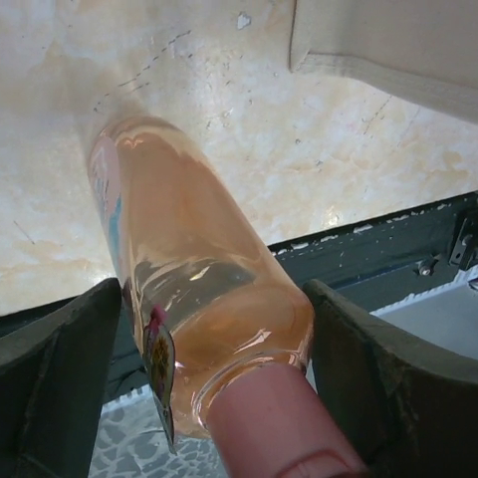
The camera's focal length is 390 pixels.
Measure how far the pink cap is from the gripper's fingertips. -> 7.1 centimetres
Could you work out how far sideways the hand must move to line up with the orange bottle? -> 0.3 centimetres to the right
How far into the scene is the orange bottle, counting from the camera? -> 10.2 centimetres
